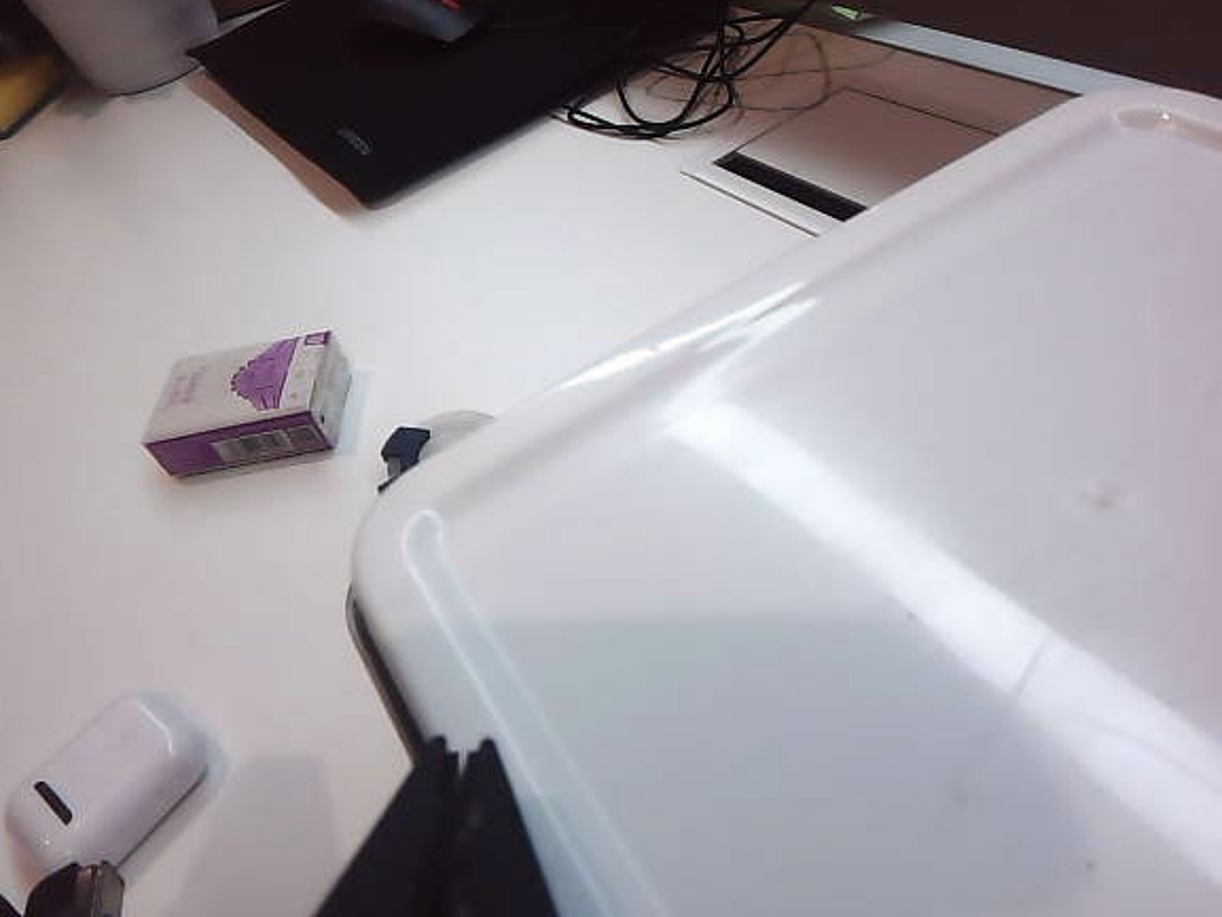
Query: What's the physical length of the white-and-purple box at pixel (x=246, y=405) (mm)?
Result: Estimated 83 millimeters.
